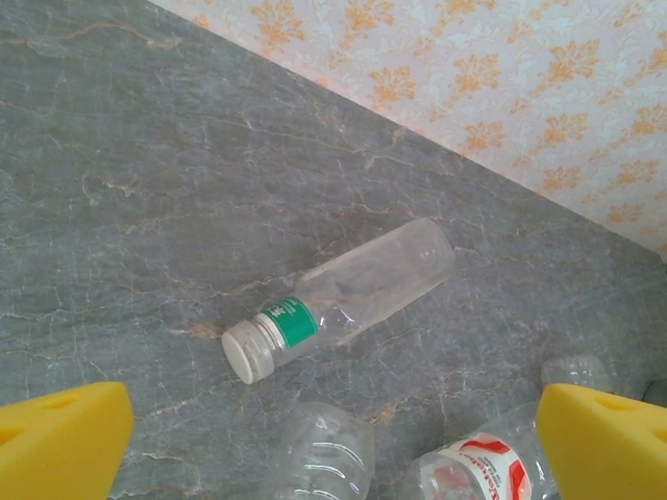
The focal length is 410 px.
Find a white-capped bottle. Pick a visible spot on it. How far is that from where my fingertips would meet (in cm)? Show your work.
Where the fingertips would meet: at (333, 402), depth: about 9.4 cm
White-capped bottle: at (355, 291), depth: about 30.5 cm
Forward = object depth - fingertip depth = 30.5 - 9.4 = 21.1 cm
Right of the fingertips: about 1.9 cm
Down from the fingertips: about -0.5 cm
Total distance = sqrt(forward^2 + right^2 + down^2) = sqrt(21.1^2 + 1.9^2 + (-0.5)^2) = 21.2 cm
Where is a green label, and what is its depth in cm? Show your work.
Position in the image: (293, 318)
Opposite edges: (279, 303), (305, 338)
Span in pixels = sqrt((305 - 279)^2 + (338 - 303)^2) = 44 px
Real span: about 3.1 cm
Distance from the camera = focal length * real span / span in pixels = 410 * 3.1 / 44 = 28.9 cm
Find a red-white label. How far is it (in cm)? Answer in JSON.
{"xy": [494, 464], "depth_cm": 29.3}
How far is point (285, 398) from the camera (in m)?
0.307
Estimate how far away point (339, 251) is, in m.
0.386
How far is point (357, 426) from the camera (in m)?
0.269
